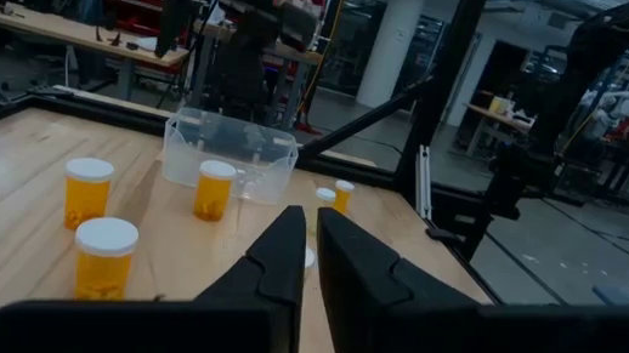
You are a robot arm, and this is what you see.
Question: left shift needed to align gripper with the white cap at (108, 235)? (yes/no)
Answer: Yes

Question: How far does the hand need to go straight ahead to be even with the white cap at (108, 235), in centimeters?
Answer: 16.0

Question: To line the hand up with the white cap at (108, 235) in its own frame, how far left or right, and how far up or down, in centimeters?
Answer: 13.9 to the left and 9.7 down

